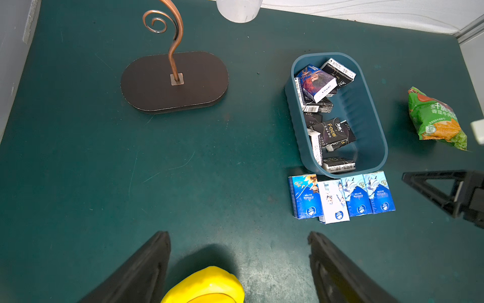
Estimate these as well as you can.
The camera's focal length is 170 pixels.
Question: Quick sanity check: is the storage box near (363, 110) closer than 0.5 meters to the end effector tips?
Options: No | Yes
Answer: Yes

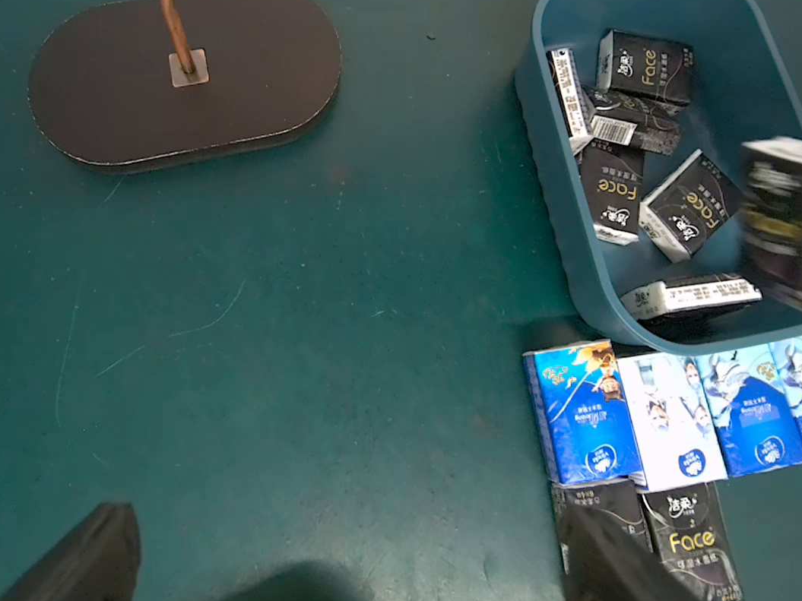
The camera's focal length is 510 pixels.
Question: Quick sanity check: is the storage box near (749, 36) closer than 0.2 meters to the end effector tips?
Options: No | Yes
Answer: No

